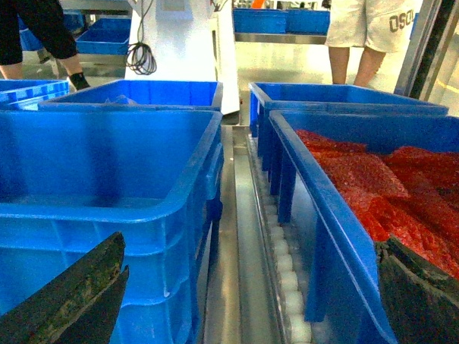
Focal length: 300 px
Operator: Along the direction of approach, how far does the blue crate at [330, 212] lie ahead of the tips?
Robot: 10.3 cm
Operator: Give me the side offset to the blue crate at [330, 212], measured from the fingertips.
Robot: right 6.9 cm
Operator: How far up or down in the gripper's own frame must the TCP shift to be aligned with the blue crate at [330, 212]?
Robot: down 6.8 cm
